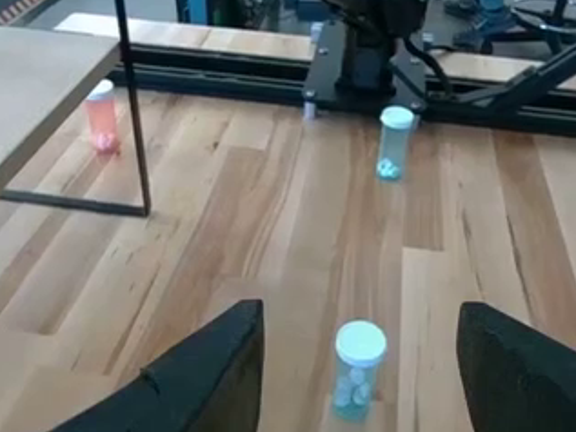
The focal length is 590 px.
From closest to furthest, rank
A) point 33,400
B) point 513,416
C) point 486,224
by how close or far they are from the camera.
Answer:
point 513,416 → point 33,400 → point 486,224

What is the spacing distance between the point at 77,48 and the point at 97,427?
13.95 inches

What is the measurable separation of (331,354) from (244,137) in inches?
10.51

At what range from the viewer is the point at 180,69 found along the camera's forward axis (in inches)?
25.33

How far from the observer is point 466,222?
480 millimetres

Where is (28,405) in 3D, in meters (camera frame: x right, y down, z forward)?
(-0.150, 0.110, 0.345)

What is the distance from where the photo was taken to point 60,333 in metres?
0.386

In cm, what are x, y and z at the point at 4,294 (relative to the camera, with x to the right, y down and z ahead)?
(-19.4, 5.4, 41.1)

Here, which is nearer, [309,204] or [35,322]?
[35,322]

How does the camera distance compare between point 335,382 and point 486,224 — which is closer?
point 335,382

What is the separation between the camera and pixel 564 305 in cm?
41.1

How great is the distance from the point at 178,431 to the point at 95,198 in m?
0.461

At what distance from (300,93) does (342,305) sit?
0.279 metres

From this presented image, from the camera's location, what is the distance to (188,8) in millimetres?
1628

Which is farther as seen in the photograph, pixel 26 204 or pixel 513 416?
pixel 26 204

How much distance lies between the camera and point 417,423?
33.8 cm

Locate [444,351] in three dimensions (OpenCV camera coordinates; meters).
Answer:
(0.103, 0.089, 0.378)

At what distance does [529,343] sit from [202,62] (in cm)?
62.2

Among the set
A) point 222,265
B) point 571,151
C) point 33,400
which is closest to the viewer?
point 33,400

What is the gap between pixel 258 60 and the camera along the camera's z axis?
661mm

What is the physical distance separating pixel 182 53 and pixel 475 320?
0.624 metres

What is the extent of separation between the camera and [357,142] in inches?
22.44

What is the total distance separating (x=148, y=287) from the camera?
418mm
